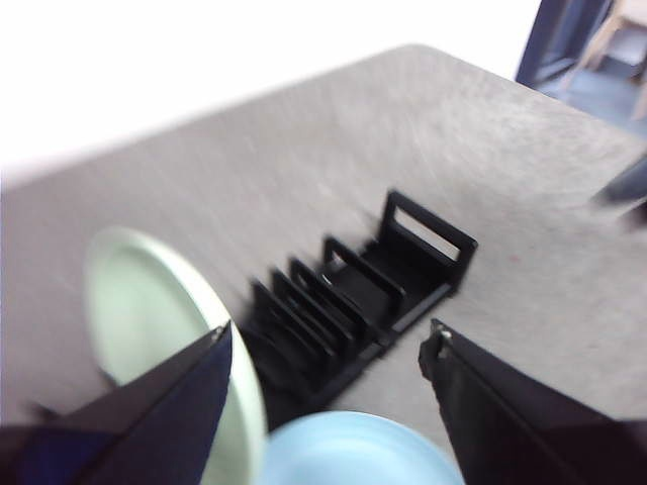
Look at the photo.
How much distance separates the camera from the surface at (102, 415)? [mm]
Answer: 81 mm
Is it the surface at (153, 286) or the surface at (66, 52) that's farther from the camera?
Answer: the surface at (66, 52)
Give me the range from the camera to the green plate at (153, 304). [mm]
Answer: 347 mm
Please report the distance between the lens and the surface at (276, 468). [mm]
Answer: 377 mm
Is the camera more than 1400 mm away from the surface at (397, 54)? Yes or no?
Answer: no
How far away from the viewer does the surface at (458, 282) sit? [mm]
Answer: 507 mm
